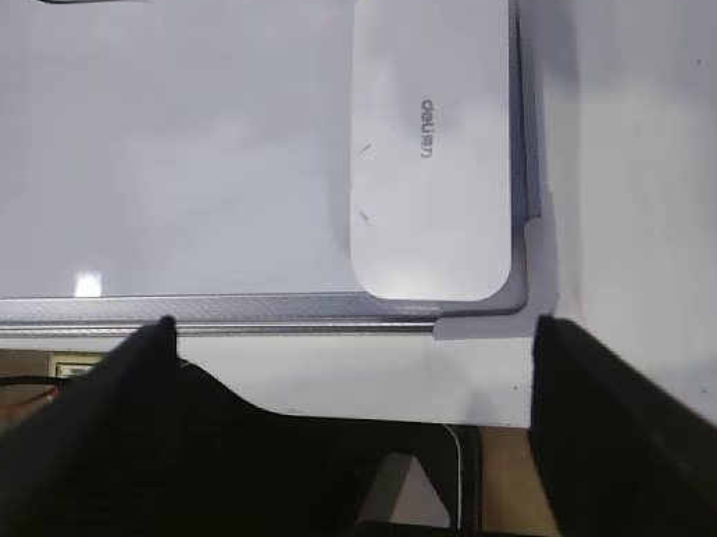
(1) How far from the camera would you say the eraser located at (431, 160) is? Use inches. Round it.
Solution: Looks like 10 in.
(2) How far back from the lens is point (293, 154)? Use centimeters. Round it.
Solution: It's about 31 cm away.
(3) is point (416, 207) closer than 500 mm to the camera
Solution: Yes.
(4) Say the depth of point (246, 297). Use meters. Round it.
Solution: Its depth is about 0.31 m.
